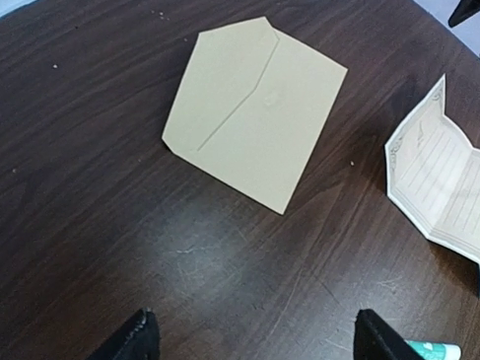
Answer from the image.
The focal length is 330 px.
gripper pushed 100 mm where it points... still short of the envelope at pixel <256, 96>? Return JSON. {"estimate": true}
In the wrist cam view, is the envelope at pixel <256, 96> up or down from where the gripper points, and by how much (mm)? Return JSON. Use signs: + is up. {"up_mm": 2}
